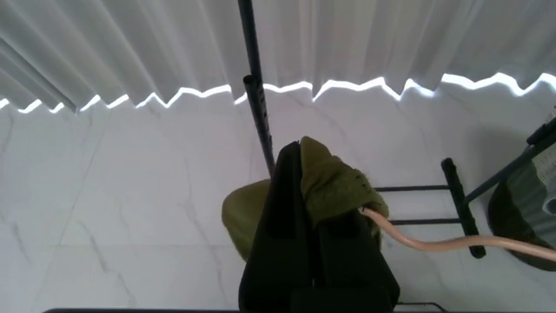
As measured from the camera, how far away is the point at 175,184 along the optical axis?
1272mm

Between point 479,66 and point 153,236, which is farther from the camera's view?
point 479,66

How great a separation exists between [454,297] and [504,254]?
0.818 ft

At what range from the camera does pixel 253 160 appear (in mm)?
1315

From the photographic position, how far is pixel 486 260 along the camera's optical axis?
3.383 feet

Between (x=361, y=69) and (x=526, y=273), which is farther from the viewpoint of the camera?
(x=361, y=69)

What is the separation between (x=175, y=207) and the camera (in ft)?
3.990

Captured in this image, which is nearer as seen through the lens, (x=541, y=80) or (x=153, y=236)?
(x=153, y=236)

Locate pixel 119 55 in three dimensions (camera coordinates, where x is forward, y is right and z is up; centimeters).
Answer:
(128.8, -73.6, 47.5)

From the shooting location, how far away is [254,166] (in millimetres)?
1298

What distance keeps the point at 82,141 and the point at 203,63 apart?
74.8 centimetres

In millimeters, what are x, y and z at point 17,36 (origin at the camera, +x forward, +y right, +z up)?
(1177, -1106, 512)

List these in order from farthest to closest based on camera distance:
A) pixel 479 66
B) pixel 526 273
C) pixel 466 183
pixel 479 66 → pixel 466 183 → pixel 526 273

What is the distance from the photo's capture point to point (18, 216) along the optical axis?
4.056ft

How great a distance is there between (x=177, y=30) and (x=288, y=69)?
53.5 cm

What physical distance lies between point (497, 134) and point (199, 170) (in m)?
1.385

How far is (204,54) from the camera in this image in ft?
4.298

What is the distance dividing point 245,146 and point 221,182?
20.9cm

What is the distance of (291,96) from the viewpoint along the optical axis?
1480 millimetres

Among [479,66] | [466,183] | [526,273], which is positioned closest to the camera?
[526,273]

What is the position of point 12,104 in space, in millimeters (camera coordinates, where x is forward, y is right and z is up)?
(1545, -1483, 295)

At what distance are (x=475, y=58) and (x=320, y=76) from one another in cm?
72.4

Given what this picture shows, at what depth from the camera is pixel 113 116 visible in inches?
58.72
